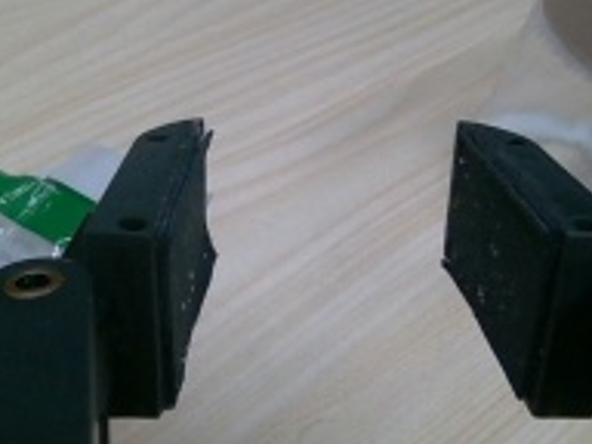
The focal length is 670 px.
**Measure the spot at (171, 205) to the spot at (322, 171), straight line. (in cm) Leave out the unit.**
15.6

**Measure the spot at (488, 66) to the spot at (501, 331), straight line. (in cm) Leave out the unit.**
22.3

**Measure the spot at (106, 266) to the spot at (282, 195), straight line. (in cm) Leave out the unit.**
15.2

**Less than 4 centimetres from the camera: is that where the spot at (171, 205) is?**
no

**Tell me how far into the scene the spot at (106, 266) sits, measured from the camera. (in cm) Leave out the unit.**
7.7

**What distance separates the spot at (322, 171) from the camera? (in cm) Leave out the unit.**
23.7

